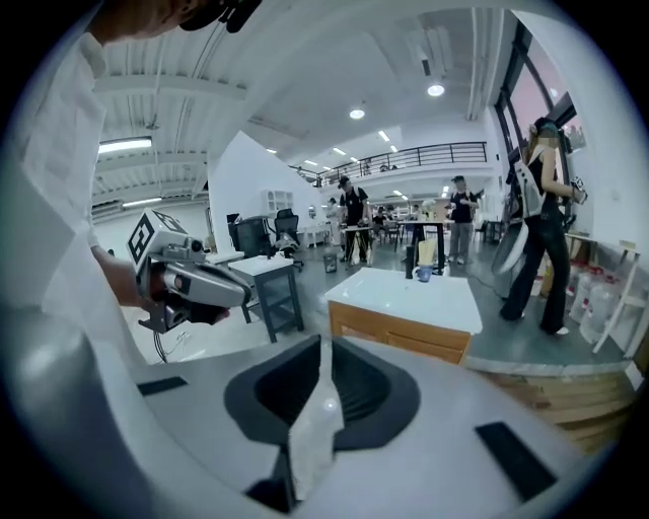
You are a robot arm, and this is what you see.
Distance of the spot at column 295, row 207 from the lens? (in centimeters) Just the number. 475
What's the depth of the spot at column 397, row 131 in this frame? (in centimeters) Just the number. 496
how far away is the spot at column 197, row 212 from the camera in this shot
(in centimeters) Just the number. 387
